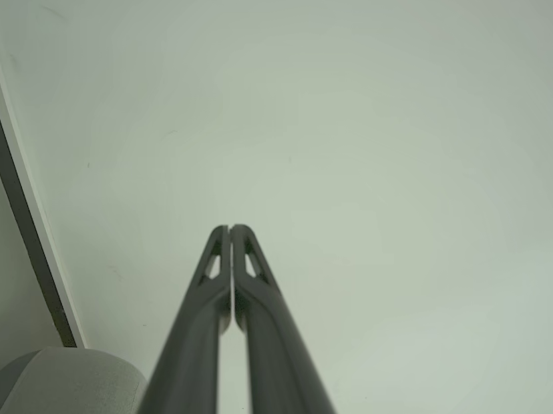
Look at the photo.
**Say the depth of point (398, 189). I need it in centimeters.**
About 73.0 cm from the camera.

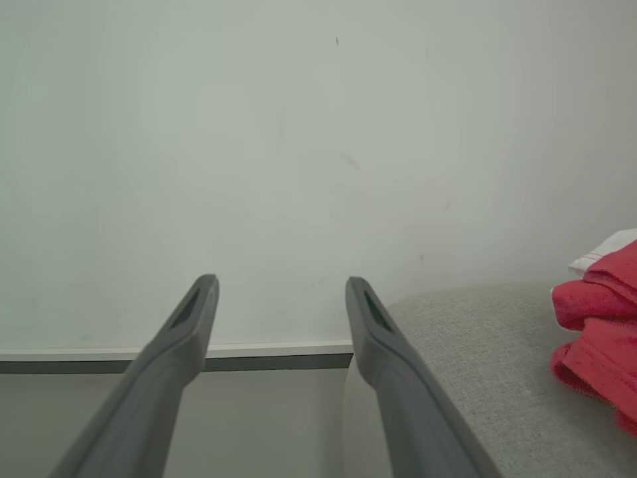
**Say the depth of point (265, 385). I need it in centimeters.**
About 64.9 cm from the camera.

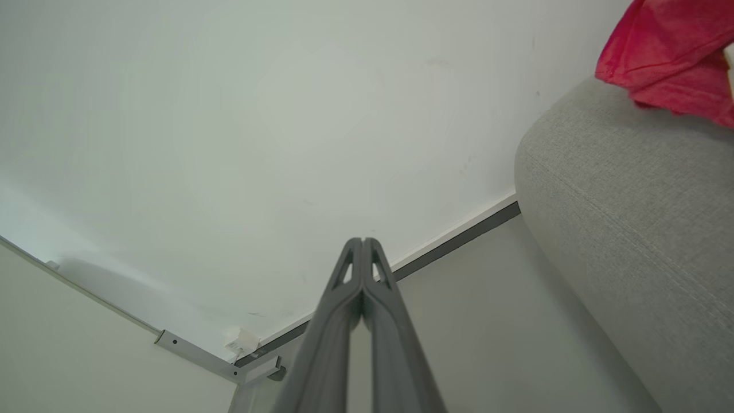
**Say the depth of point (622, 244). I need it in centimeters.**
About 22.2 cm from the camera.

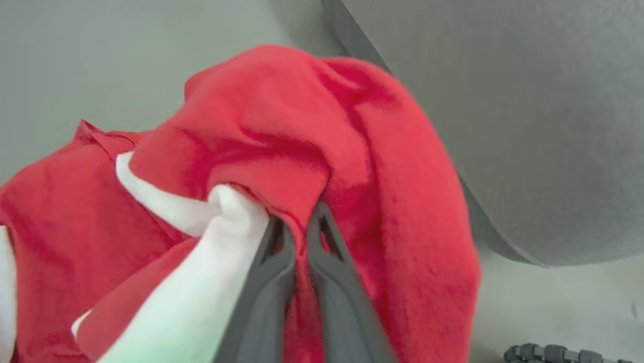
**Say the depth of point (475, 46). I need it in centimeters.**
About 34.7 cm from the camera.

